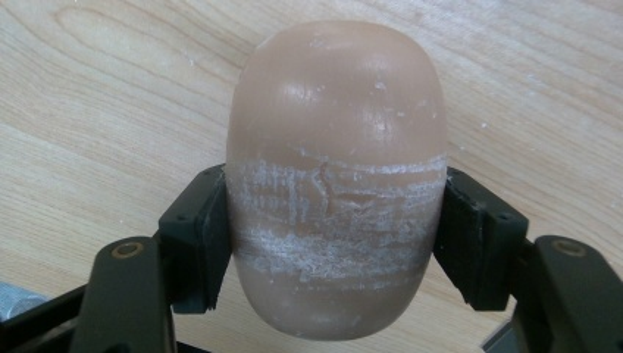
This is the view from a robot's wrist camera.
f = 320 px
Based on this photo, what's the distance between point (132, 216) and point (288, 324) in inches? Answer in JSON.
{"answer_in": 3.6}
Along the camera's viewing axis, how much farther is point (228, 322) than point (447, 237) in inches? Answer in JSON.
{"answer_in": 2.9}
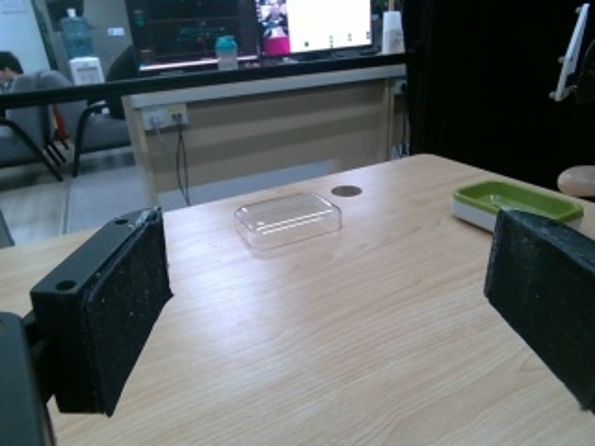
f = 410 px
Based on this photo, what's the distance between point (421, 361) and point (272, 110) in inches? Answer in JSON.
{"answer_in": 48.3}
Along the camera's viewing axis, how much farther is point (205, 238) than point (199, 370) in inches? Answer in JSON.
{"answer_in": 8.5}
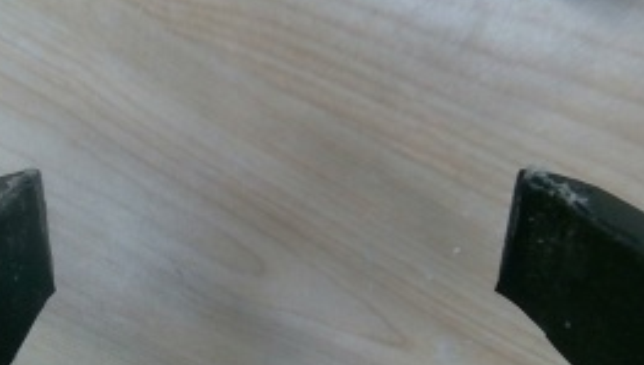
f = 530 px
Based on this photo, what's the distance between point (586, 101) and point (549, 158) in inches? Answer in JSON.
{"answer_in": 0.7}
